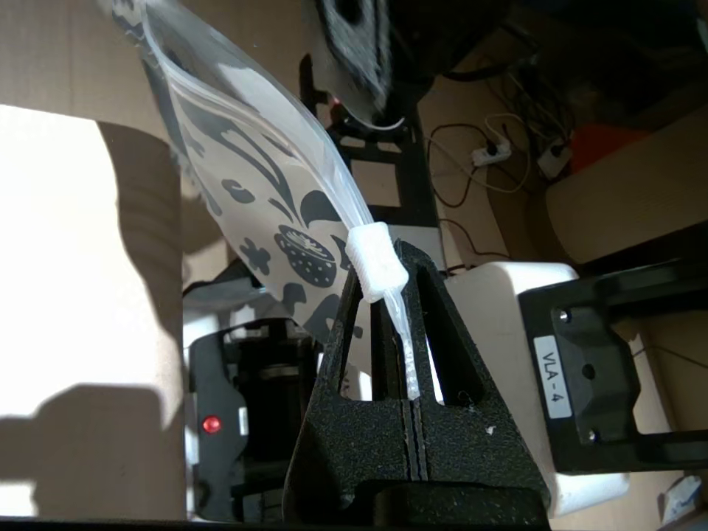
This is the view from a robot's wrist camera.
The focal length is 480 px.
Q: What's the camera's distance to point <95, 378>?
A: 223 mm.
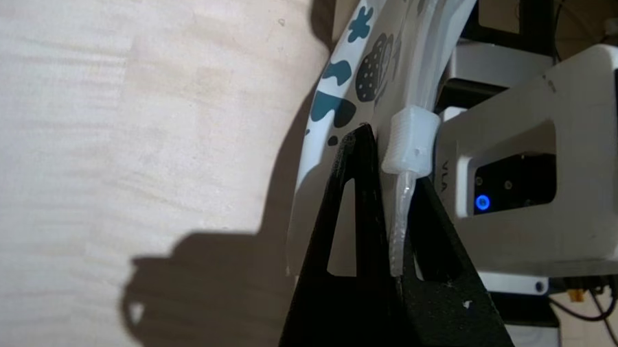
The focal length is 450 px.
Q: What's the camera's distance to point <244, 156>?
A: 283 mm.
